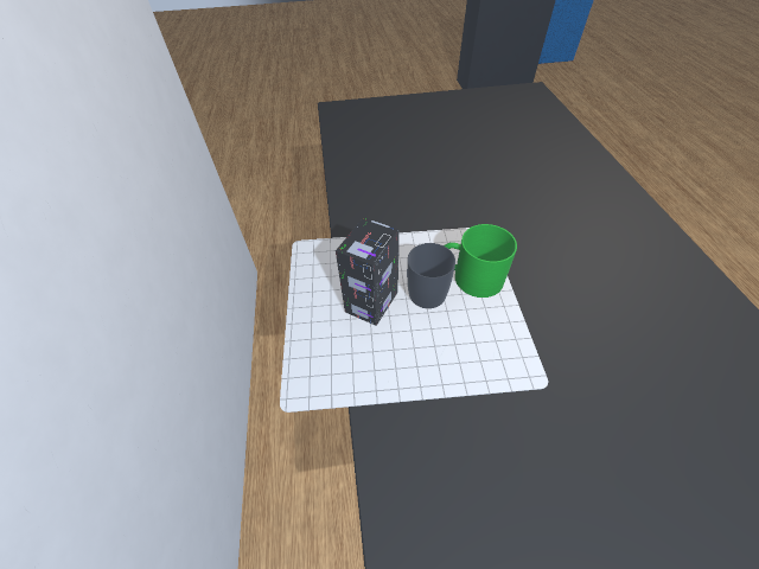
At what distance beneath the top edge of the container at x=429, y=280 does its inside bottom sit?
8 centimeters.
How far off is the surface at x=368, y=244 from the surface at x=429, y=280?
11 centimeters.
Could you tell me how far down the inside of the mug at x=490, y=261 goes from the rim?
9 centimeters.
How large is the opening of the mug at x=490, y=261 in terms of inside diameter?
8 centimeters.
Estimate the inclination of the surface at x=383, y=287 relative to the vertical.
0 degrees.
